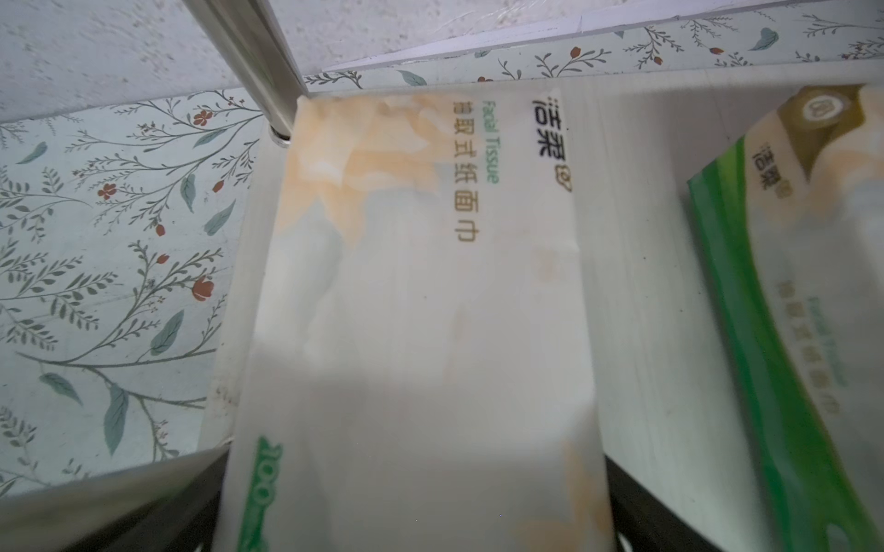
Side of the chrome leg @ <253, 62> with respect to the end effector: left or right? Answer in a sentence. To reach the chrome leg @ <253, 62>, the hand has to go left.
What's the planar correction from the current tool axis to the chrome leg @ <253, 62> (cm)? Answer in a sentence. It's 7.0 centimetres to the left and 10.4 centimetres up in the gripper's frame.
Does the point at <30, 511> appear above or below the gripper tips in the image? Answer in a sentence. In the image, the point at <30, 511> is below the gripper tips.
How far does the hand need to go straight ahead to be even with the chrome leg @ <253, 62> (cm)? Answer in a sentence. Along the gripper's pointing direction, the chrome leg @ <253, 62> lies ahead of the fingertips by 9.1 centimetres.
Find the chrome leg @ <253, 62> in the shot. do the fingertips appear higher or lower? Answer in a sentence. In the shot, the fingertips appear lower than the chrome leg @ <253, 62>.
